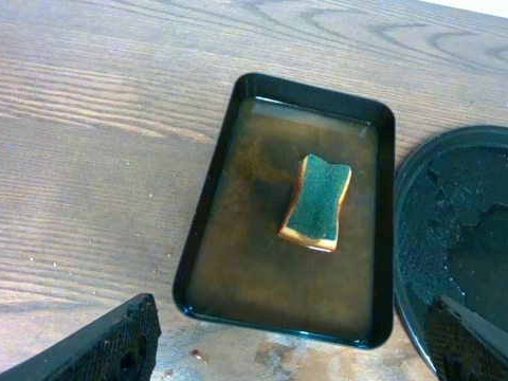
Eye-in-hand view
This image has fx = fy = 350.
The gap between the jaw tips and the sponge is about 9 in.
